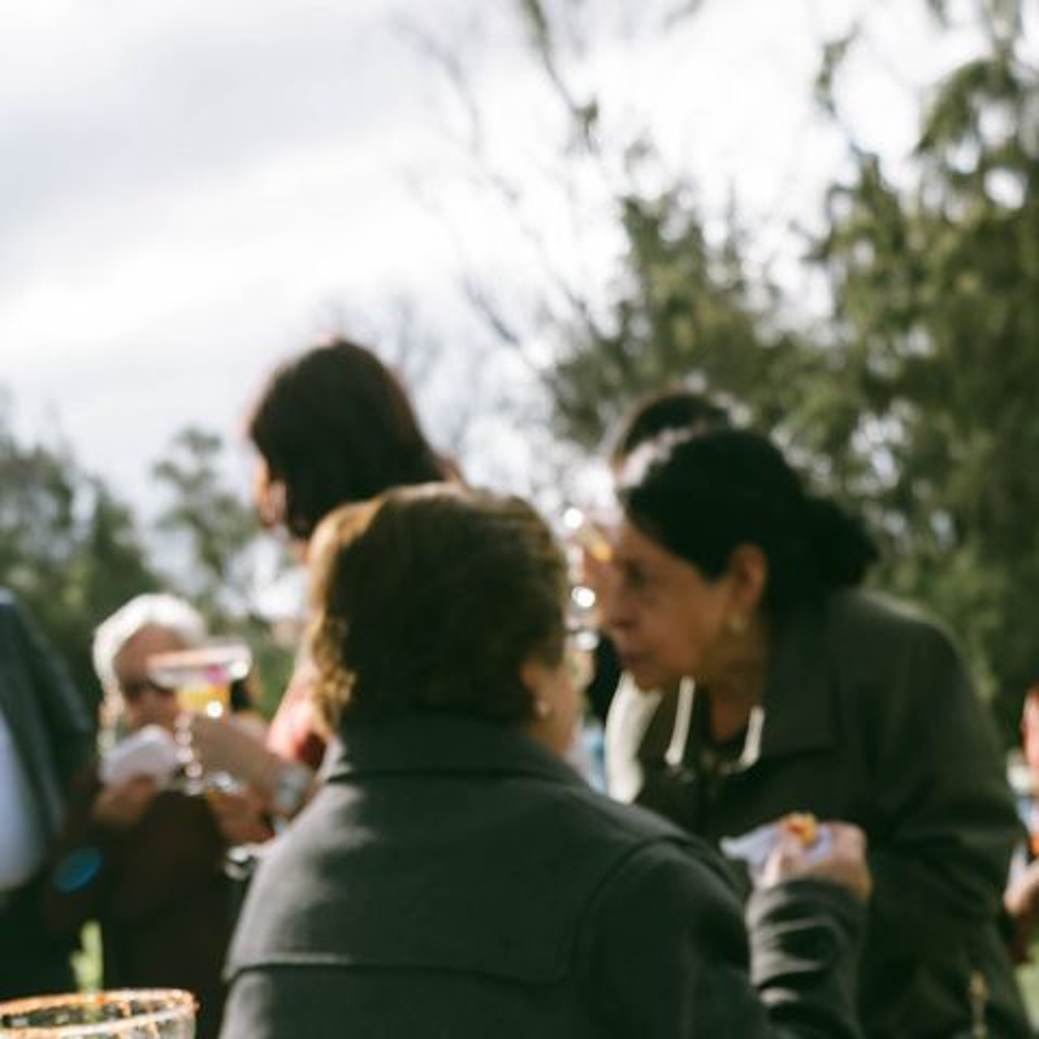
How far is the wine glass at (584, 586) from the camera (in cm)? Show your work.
Edges: (583, 510), (593, 652)
True size ≈ 22.2 cm
Size in pixels = √((593 - 583)² + (652 - 510)²) = 142 px
Focal length ≈ 2200 px
Distance = focal length × true size / size in pixels = 2200 × 22.2 / 142 = 343.9 cm
